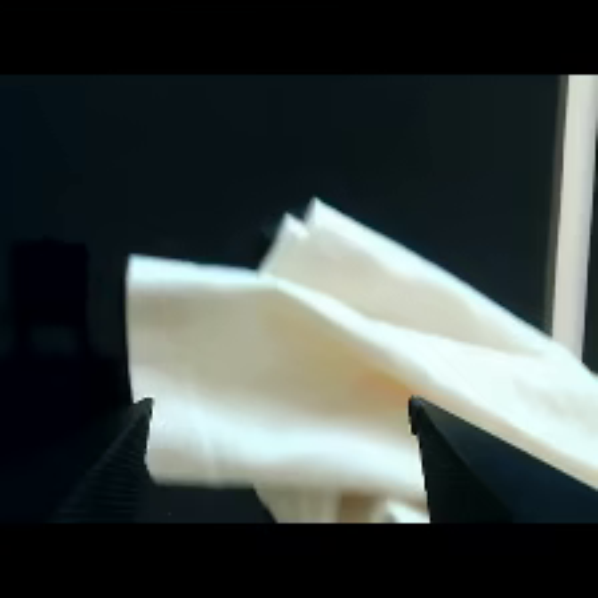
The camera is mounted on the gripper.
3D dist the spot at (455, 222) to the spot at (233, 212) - 0.090m
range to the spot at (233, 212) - 0.225m
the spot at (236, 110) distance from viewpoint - 0.225m
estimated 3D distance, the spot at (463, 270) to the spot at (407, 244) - 0.027m
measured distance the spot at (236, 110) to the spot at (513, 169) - 0.118m
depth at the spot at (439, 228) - 0.251m
